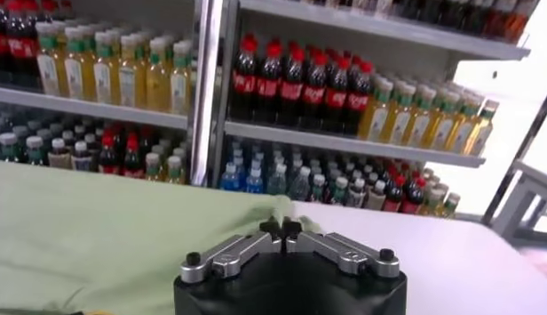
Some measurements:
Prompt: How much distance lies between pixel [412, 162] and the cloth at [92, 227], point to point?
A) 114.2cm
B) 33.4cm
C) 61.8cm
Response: A

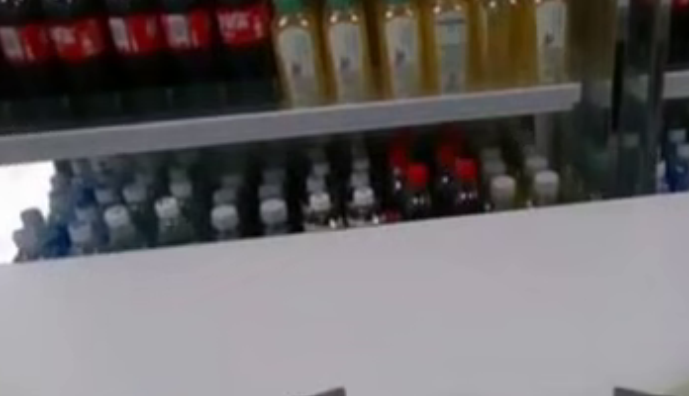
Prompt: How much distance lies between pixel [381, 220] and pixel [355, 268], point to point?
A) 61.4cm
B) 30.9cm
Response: A

